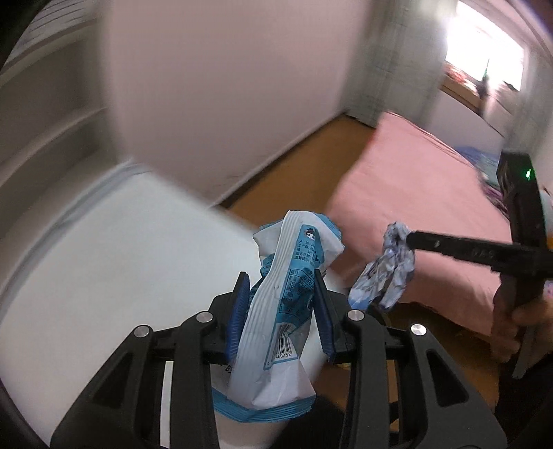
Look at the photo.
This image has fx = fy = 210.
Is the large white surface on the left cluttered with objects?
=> No, it looks clear.
is the crinkly blue-and-white plastic snack wrapper at x=280, y=311 nearer to camera compared to pixel x=193, y=120
(Y/N)
=> Y
For this image, is the camera closer to pixel x=395, y=336 or not, when compared with the white tabletop at x=104, y=263? (Y/N)
=> Y
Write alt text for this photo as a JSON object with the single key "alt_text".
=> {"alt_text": "Black gripper fingers around a crinkly blue-and-white item beside a white surface, with a hand holding a black device at the right."}
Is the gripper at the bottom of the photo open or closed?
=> Partly open, with its fingers around an item.
Distance between the crinkly blue-and-white plastic snack wrapper at x=280, y=311 and the white tabletop at x=104, y=263 please
I need it in centimeters. Tell me briefly.
=> ~26.0 centimeters
I want to know how far pixel x=101, y=247 is from the camera. I need it in centimeters. Tell me briefly.
=> 22.4 centimeters, roughly.
